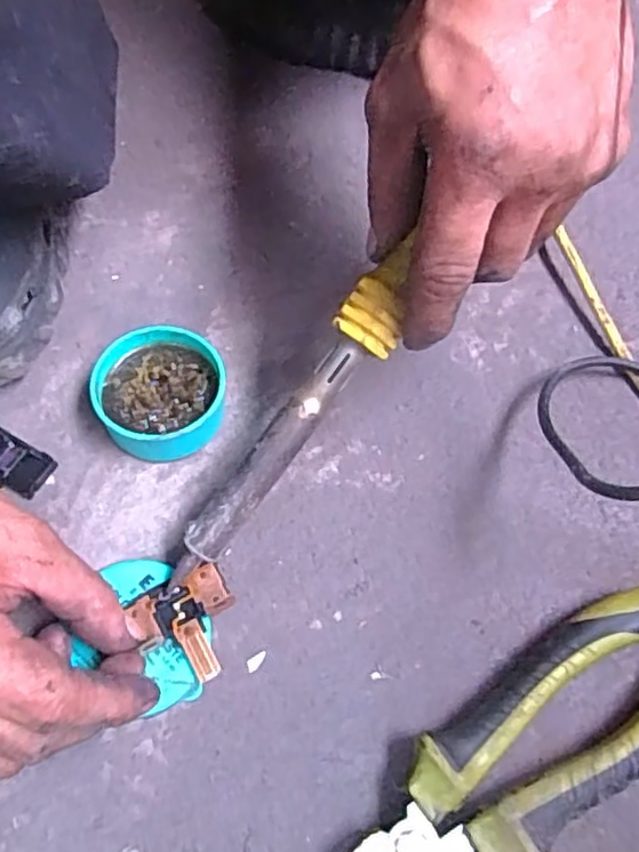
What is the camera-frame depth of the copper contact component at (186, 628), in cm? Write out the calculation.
Edge pixels: (146, 591), (217, 677)
Real span across the line of sight ≈ 4.6 cm
Apparent span = √((217 − 146)² + (677 − 591)²) = 112 px
Focal length ≈ 730 px
Depth = focal length × real span ÷ apparent span = 730 × 4.6 ÷ 112 = 30.0 cm
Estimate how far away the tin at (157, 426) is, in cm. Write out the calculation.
Edge pixels: (86, 392), (225, 392)
Real span across the line of sight ≈ 6.6 cm
Apparent span = 225 − 86 = 139 px
Depth = focal length × real span ÷ apparent span = 730 × 6.6 ÷ 139 = 34.7 cm
